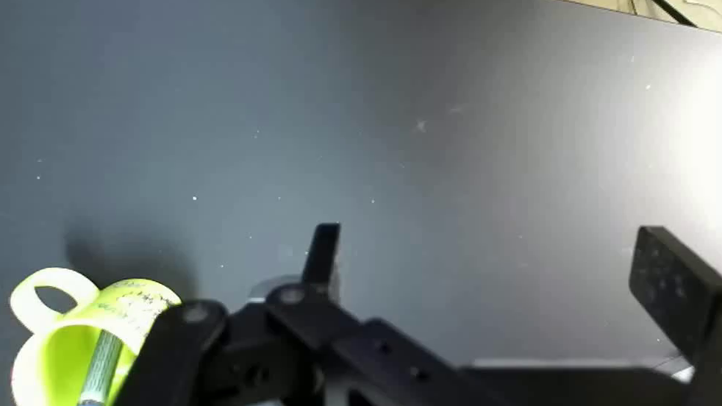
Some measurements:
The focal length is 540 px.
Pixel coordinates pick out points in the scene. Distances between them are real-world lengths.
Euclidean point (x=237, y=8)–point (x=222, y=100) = 7.3 cm.
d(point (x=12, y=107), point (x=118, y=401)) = 42.8 cm.
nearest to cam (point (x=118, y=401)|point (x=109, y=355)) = Point (x=118, y=401).
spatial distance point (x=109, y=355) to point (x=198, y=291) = 8.2 cm.
